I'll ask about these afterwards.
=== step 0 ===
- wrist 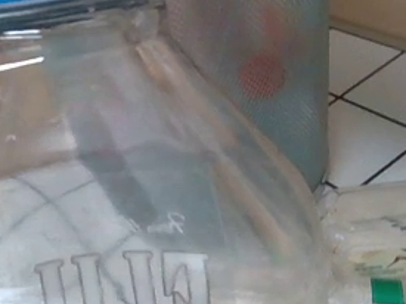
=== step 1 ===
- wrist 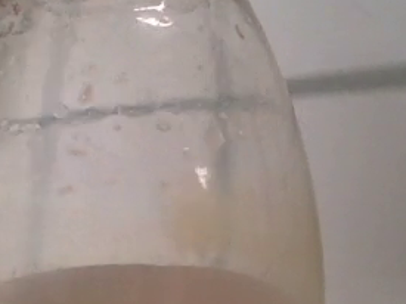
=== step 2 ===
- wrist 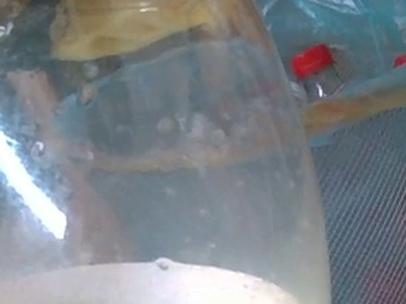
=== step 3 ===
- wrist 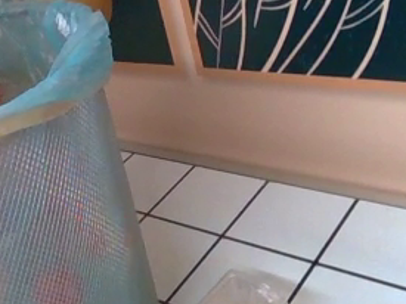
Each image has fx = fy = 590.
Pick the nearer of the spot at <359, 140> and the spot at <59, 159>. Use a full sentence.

From the camera's viewpoint, the closer of the spot at <359, 140> and the spot at <59, 159> is the spot at <59, 159>.

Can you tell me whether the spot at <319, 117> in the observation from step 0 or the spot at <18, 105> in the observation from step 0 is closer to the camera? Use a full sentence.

Between the spot at <319, 117> in the observation from step 0 and the spot at <18, 105> in the observation from step 0, the one closer to the camera is the spot at <18, 105> in the observation from step 0.

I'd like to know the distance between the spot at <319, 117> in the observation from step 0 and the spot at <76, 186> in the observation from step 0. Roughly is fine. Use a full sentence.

Going straight from the spot at <319, 117> in the observation from step 0 to the spot at <76, 186> in the observation from step 0 covers 42 centimeters.

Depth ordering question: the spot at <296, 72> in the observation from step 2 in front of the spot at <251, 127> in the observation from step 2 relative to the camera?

No.

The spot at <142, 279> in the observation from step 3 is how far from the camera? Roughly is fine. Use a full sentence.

From where the picture was taken, the spot at <142, 279> in the observation from step 3 is about 42 centimeters away.

